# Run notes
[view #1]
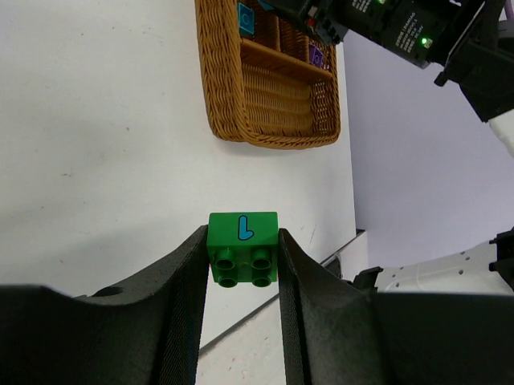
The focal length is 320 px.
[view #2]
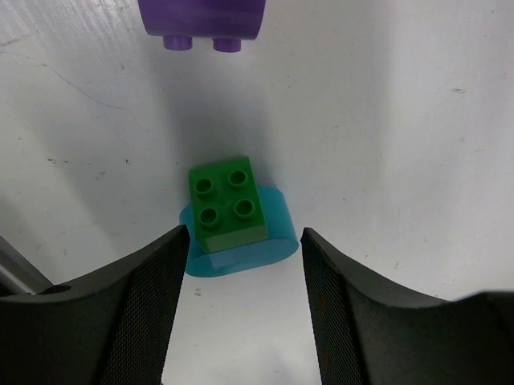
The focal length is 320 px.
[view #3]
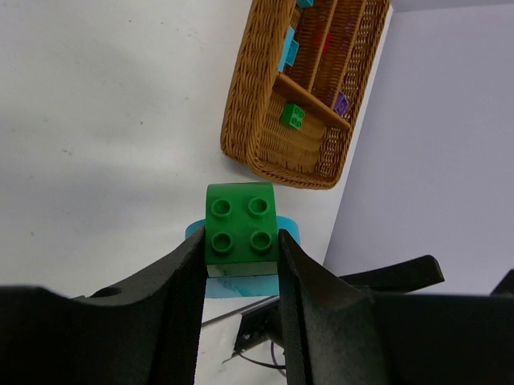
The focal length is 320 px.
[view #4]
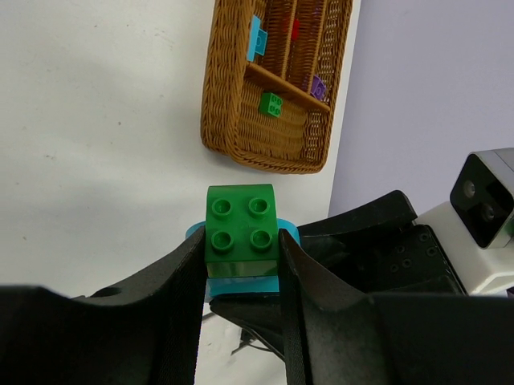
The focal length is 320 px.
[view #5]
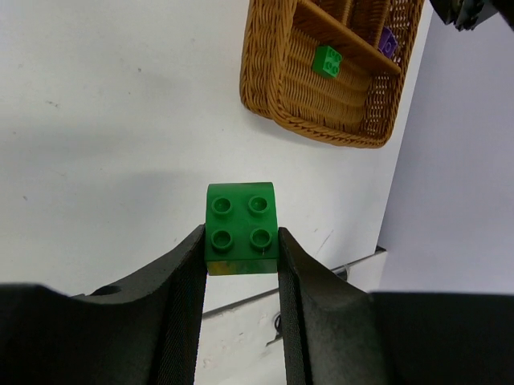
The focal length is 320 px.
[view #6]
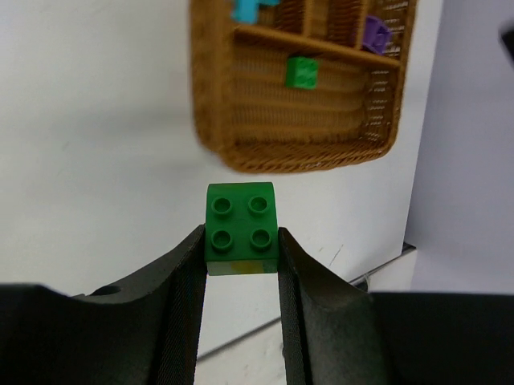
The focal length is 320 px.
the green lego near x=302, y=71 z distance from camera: 355 mm
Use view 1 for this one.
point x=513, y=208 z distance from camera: 654 mm
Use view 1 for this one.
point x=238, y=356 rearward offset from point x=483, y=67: 201 mm
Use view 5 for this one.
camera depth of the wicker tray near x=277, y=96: 318 mm
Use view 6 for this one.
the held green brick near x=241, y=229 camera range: 138 mm
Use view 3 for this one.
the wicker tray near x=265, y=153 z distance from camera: 486 mm
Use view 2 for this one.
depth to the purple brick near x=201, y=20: 84 mm
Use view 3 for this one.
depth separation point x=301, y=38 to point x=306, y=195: 198 mm
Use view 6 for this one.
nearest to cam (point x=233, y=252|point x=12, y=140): point x=233, y=252
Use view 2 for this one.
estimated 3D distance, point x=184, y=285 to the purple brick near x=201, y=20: 189 mm
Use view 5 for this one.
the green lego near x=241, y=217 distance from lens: 142 mm
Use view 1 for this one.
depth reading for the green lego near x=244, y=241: 135 mm
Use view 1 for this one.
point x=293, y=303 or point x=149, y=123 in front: point x=293, y=303
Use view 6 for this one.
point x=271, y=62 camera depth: 349 mm
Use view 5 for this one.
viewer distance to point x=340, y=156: 539 mm
